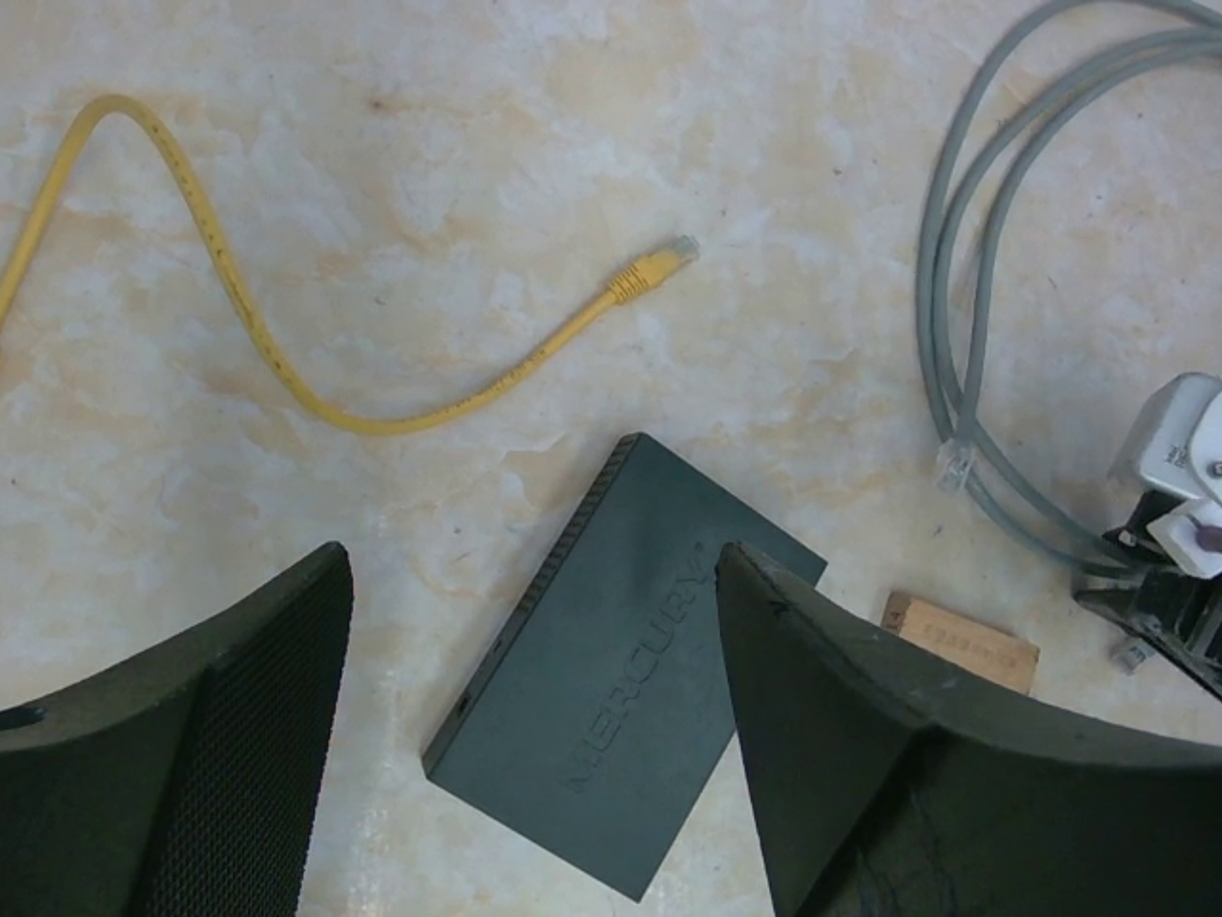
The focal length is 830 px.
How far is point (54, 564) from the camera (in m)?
0.31
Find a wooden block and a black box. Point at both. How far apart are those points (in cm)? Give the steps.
Wooden block: pixel (984, 650), depth ~ 37.6 cm
Black box: pixel (585, 730), depth ~ 32.2 cm
Difference across the image ~ 18.7 cm
Depth difference = 37.6 - 32.2 = 5.4 cm
Distance = sqrt(difference across the image**2 + depth difference**2) = sqrt(18.7**2 + 5.4**2) = 19.5 cm
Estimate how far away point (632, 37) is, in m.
0.37
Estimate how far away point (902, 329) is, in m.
0.39
